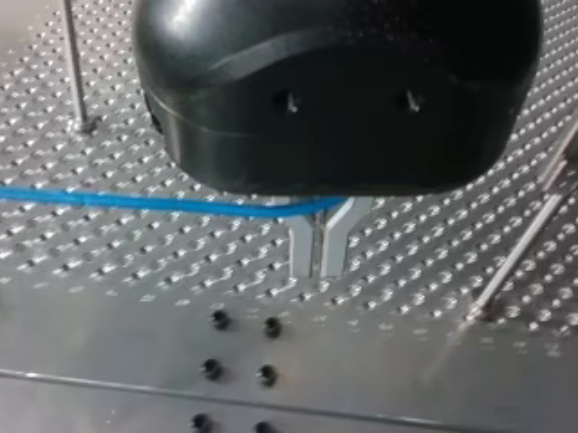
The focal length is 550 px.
excess range of the point at (382, 262) relative to the slanted post at (524, 246): 6.0 centimetres
the point at (11, 405) z distance from camera: 25.9 centimetres
which nearer the point at (528, 313) or the point at (470, 408): the point at (470, 408)
lens-to-point at (82, 356) distance: 28.2 centimetres
camera range to the point at (121, 381): 27.6 centimetres
the point at (569, 392) distance from lens: 31.1 centimetres
